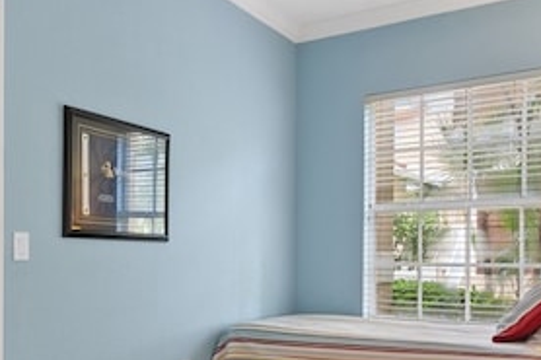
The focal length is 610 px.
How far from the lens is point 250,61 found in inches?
150

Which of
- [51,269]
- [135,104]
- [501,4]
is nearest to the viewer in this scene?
[51,269]

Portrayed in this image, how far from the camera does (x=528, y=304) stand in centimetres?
275

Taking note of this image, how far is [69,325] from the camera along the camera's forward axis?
2437mm

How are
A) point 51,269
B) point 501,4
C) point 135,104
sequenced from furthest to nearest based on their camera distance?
point 501,4 > point 135,104 > point 51,269

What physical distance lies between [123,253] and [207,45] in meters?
1.30

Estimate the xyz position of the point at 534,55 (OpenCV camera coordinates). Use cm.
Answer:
(146, -67, 356)

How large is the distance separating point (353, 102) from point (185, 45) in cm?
130

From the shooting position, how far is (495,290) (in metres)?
3.52

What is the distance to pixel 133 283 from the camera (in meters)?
2.78

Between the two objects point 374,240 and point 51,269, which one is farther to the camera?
point 374,240

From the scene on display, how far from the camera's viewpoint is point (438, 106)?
3847 millimetres

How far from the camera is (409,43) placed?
3.94m

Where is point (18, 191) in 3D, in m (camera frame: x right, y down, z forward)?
(-0.96, 0.05, 2.30)

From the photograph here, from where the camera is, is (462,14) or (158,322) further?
(462,14)

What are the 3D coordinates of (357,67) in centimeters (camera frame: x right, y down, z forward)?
(56, -71, 412)

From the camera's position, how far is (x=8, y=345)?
218 centimetres

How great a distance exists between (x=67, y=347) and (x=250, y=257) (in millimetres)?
1460

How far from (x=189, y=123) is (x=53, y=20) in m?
0.90

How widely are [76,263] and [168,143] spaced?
82 centimetres

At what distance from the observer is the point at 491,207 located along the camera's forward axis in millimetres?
3608

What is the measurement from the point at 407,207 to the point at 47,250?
90.5 inches
